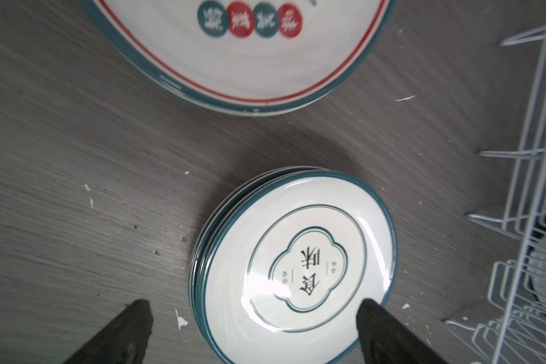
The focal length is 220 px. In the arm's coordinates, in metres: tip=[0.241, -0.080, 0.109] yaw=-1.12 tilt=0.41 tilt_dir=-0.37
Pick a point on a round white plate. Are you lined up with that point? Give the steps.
Round white plate: at (301, 257)
Going straight down, the gripper lands at: (223, 252)
Offset right in the image ≈ 0.063 m
Offset up in the image ≈ -0.016 m
Image right, in the arm's axes = (cos(yaw), sin(yaw)) = (cos(-1.12), sin(-1.12)) = (0.436, -0.900)
Image up, in the arm's axes = (-sin(yaw), cos(yaw)) = (0.900, 0.436)
Move = offset right × image right + offset up × image up = 0.063 × (0.436, -0.900) + (-0.016) × (0.900, 0.436) = (0.013, -0.064) m
New position = tip + move = (0.241, -0.080) + (0.013, -0.064) = (0.254, -0.144) m
Distance to move = √(0.013² + (-0.064)²) = 0.065 m
Lined up (within 0.02 m)? 0.065 ≥ 0.02, so no
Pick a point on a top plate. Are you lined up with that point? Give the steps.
Top plate: at (253, 58)
Going straight down, the gripper lands at: (223, 252)
Offset right in the image ≈ 0.021 m
Offset up in the image ≈ 0.114 m
Image right, in the arm's axes = (cos(yaw), sin(yaw)) = (cos(-1.12), sin(-1.12)) = (0.436, -0.900)
Image up, in the arm's axes = (-sin(yaw), cos(yaw)) = (0.900, 0.436)
Move = offset right × image right + offset up × image up = 0.021 × (0.436, -0.900) + 0.114 × (0.900, 0.436) = (0.112, 0.031) m
New position = tip + move = (0.241, -0.080) + (0.112, 0.031) = (0.353, -0.049) m
Distance to move = √(0.112² + 0.031²) = 0.116 m
Lined up (within 0.02 m)? 0.116 ≥ 0.02, so no
